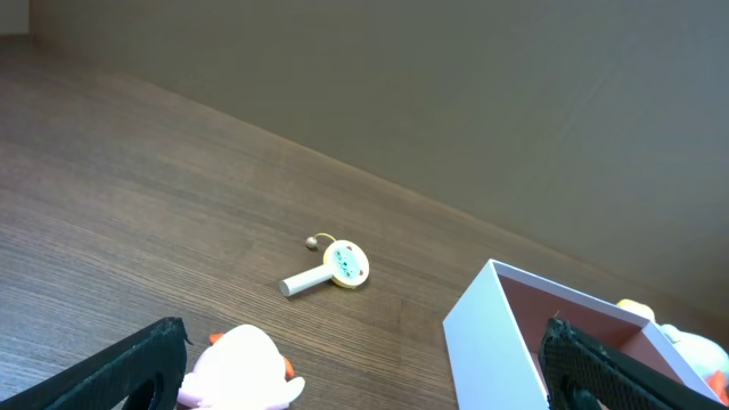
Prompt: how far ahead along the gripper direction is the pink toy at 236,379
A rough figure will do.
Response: 3 inches.

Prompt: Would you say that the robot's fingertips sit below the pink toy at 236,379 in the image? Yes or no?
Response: No.

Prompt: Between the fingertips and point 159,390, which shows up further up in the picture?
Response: The fingertips.

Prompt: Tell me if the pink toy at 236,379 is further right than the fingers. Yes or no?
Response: No.

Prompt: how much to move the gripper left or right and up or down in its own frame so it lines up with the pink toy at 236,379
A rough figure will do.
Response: Left 3 inches, down 4 inches.

